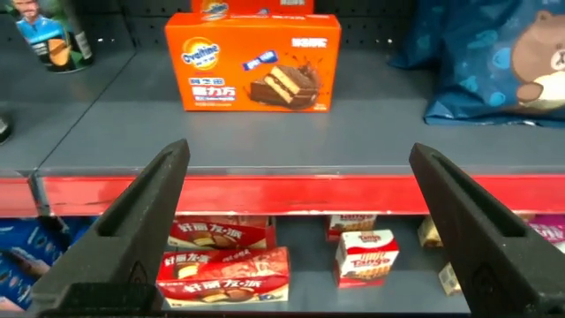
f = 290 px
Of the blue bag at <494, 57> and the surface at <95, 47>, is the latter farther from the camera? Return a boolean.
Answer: True
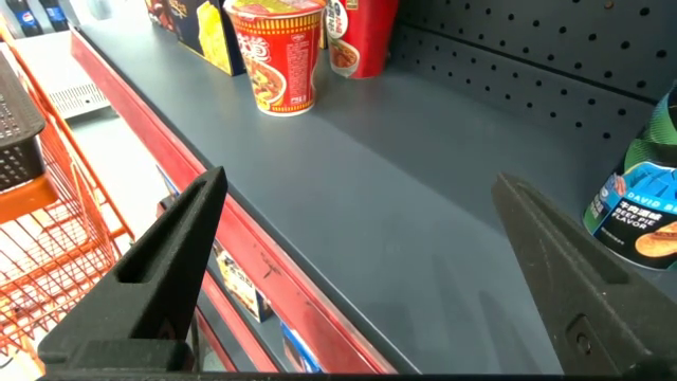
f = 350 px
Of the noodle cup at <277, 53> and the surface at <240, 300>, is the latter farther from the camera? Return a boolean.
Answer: True
